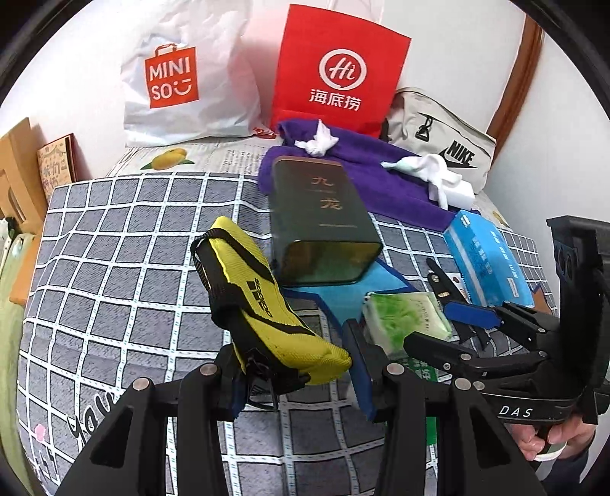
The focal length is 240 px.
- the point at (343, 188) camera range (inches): 8.2
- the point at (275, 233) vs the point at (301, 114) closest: point at (275, 233)
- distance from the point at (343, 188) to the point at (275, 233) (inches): 3.0
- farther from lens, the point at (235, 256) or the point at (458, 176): point at (458, 176)
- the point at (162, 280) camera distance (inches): 7.2
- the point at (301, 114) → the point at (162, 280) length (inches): 15.1
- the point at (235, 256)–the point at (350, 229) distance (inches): 3.8
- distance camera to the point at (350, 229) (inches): 6.9
